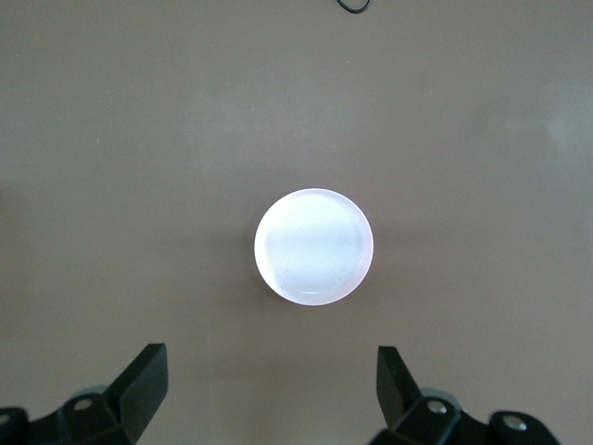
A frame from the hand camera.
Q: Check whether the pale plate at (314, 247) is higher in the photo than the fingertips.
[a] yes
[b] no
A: a
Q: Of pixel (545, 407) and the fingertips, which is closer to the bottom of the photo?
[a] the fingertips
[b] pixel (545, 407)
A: b
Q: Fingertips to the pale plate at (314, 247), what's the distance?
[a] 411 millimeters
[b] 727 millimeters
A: a
